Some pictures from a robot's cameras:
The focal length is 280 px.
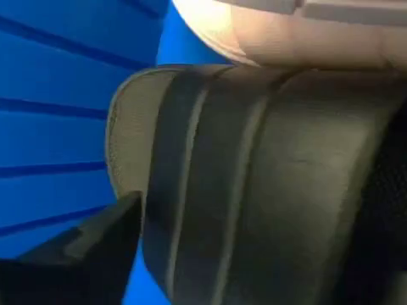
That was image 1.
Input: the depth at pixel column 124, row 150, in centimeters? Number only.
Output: 12
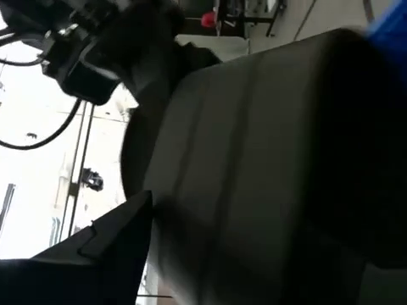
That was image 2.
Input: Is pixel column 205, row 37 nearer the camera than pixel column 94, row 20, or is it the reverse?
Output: pixel column 94, row 20
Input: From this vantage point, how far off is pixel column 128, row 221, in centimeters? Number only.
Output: 8
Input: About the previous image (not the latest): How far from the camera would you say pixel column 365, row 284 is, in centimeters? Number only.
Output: 6
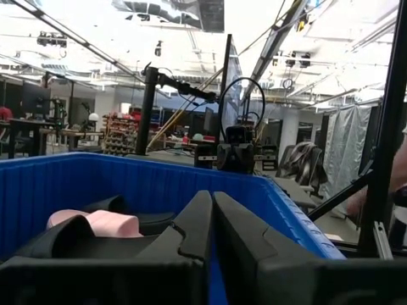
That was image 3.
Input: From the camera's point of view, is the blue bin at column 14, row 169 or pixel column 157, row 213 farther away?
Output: pixel column 157, row 213
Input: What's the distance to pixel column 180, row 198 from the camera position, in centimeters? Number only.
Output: 60
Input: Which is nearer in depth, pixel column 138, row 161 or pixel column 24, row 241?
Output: pixel column 24, row 241
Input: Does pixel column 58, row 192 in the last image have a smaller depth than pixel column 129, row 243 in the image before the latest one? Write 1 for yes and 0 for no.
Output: 0
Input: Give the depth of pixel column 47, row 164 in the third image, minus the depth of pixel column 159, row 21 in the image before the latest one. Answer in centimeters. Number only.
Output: 32
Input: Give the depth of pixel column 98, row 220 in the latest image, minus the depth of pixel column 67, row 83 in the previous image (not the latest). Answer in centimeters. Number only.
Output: 21
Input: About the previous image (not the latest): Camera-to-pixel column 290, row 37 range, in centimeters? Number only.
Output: 365
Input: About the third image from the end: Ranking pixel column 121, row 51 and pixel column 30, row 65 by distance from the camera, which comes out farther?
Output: pixel column 121, row 51
